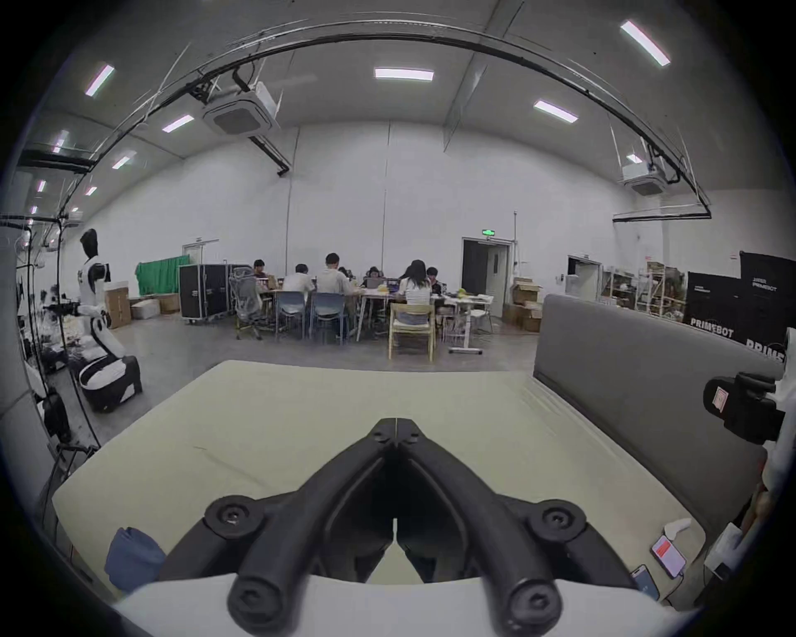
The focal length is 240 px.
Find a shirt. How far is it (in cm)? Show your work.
Pixel: (333, 282)
Edge pixels: (316, 280), (350, 282)
Apparent span = √((350 − 316)² + (282 − 280)²) = 34 px
Physical span ≈ 46.6 cm
Depth = focal length × physical span / apparent span = 240 × 46.6 / 34 = 328.9 cm
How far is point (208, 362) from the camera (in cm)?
226.4
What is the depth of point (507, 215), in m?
5.668
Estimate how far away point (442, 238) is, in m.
5.725
